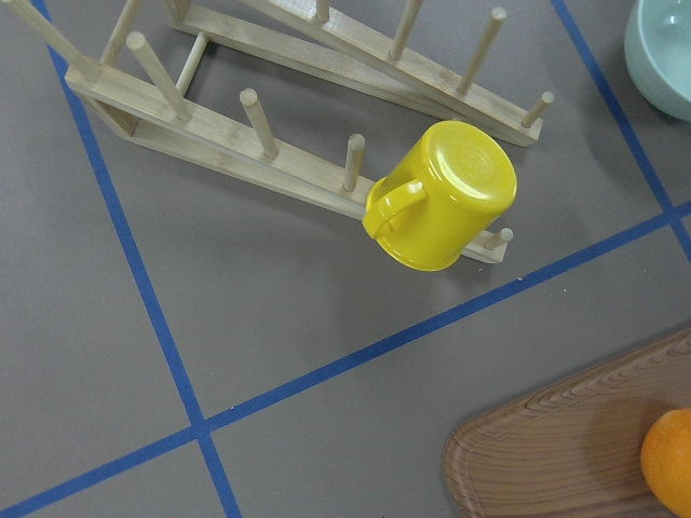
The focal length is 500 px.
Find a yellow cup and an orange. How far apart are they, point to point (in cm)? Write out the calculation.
Yellow cup: at (443, 194), depth ~ 27.8 cm
Orange: at (669, 460), depth ~ 31.8 cm
Gap in the image plane ~ 22.5 cm
Depth gap = 31.8 - 27.8 = 4.0 cm
Straight-line distance = sqrt(gap in the image plane**2 + depth gap**2) = sqrt(22.5**2 + 4.0**2) = 22.9 cm
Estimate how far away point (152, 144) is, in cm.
38.1
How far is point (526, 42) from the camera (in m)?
0.416
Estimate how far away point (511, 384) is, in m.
0.376
